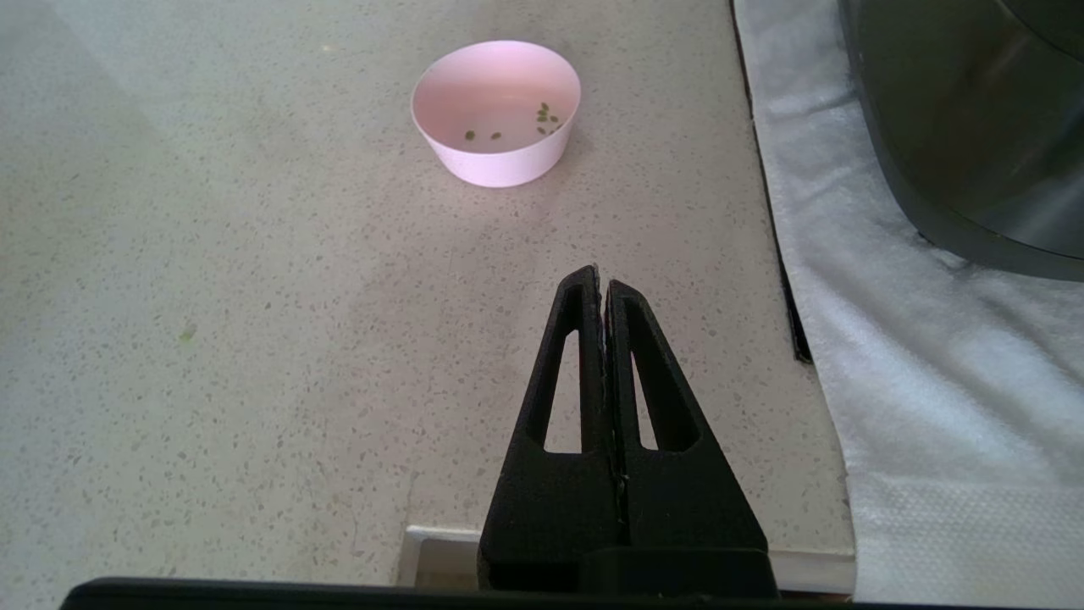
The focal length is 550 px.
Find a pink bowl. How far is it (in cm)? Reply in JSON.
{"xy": [495, 111], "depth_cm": 44.8}
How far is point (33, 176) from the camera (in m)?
0.446
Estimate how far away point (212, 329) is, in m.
0.363
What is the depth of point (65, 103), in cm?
49.0
